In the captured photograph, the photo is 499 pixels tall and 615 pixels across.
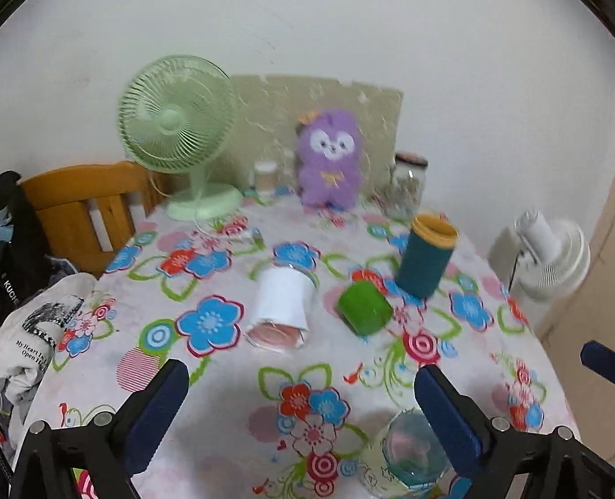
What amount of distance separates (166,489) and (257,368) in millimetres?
158

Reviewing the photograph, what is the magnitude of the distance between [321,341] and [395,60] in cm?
61.3

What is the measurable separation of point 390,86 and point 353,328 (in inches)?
21.43

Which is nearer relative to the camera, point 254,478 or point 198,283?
point 254,478

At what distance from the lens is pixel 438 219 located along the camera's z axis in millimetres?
344

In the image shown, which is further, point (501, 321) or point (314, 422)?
point (501, 321)

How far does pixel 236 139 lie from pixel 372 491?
2.208ft

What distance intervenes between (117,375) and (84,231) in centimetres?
67.7

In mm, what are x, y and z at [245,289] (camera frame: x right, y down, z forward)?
(-84, 53, 357)

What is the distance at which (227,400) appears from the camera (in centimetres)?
22.4

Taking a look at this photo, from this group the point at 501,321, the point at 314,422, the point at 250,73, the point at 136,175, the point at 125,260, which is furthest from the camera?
the point at 136,175

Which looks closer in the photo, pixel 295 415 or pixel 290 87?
pixel 295 415

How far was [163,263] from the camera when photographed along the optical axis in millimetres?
392

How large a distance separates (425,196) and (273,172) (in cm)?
40.7

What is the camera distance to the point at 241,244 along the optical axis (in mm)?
448

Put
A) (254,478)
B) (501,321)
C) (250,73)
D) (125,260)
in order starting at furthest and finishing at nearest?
(250,73), (125,260), (501,321), (254,478)

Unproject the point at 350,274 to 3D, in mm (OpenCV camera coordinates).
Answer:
(63, 37, 399)

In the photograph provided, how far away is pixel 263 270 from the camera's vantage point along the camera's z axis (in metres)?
0.395

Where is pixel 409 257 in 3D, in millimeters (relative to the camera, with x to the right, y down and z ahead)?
(138, 9, 351)

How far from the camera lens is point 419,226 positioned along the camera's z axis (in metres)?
0.325

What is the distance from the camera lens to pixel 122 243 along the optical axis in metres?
0.677

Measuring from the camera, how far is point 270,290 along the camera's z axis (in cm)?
26.8

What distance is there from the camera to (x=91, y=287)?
511 millimetres
